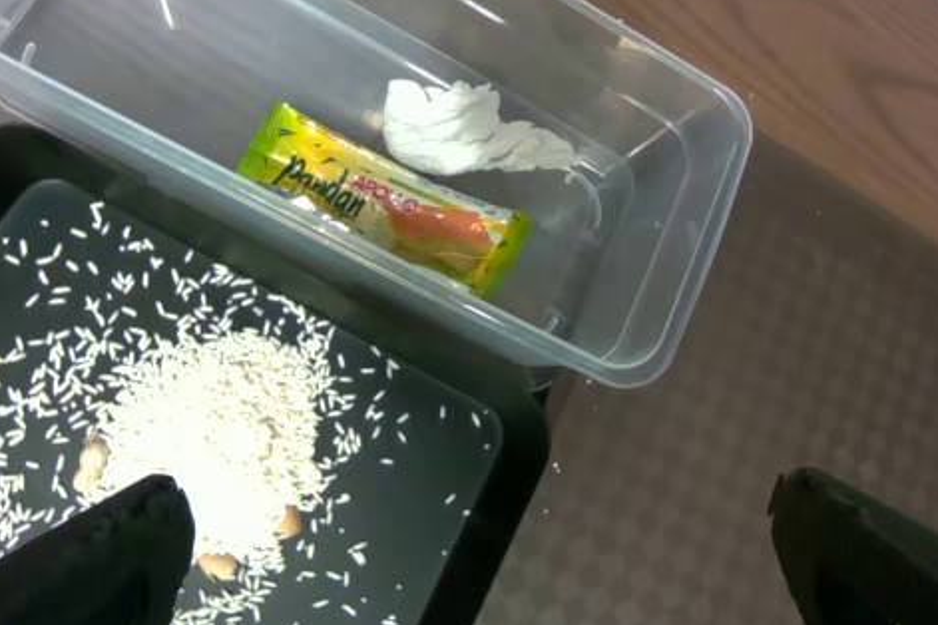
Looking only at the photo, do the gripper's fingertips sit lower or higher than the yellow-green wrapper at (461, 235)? lower
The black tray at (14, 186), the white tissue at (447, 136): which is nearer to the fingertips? white tissue
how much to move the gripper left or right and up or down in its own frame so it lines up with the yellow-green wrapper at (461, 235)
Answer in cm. left: 0.8 / down: 4.7
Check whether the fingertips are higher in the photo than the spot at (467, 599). yes
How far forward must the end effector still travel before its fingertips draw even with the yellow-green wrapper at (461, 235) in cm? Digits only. 21.6
